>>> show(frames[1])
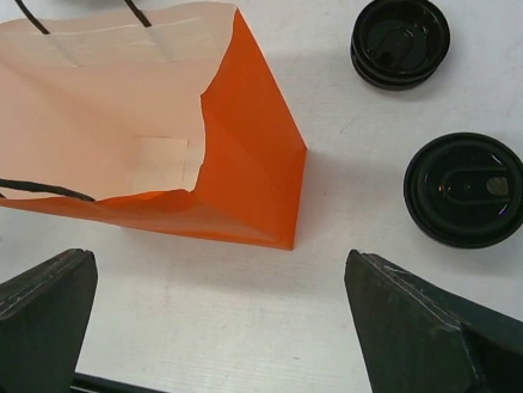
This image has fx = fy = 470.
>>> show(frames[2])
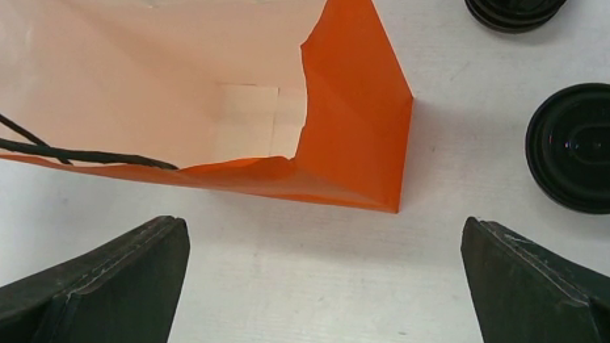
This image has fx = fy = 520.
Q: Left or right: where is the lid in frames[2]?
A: right
